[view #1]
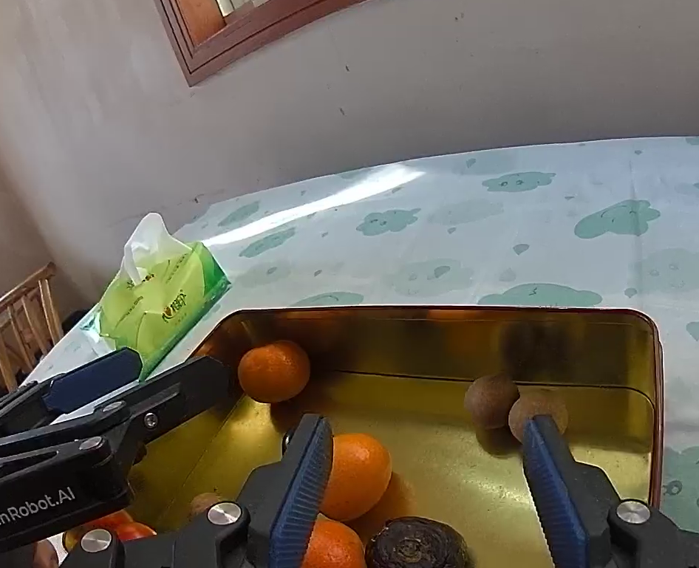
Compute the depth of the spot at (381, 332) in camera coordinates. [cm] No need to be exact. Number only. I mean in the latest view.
22
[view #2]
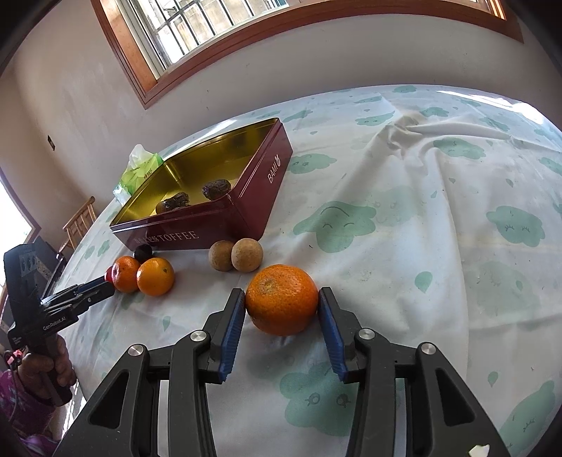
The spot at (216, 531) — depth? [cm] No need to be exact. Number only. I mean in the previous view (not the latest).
7
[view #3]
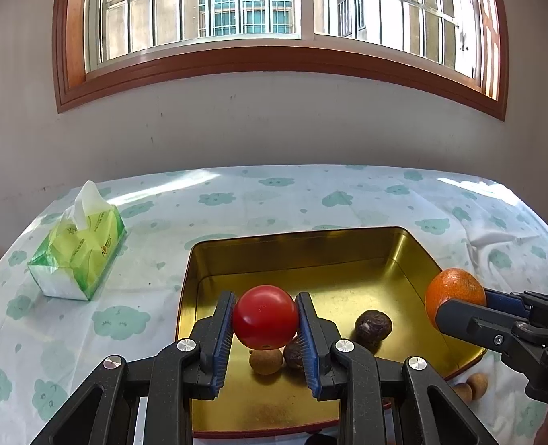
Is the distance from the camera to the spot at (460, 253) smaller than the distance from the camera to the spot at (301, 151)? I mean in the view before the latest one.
Yes
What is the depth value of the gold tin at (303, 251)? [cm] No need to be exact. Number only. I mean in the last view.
26
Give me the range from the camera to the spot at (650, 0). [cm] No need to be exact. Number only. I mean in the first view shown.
35
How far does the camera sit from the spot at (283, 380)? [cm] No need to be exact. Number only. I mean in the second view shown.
10
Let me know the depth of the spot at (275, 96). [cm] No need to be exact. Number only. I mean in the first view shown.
74
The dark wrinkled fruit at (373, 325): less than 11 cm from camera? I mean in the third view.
No
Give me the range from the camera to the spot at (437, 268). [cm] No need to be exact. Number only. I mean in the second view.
10
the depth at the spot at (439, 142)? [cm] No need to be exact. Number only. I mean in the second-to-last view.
18
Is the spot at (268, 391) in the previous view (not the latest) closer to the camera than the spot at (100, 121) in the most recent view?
Yes
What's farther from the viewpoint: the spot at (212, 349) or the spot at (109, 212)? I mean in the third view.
spot at (109, 212)
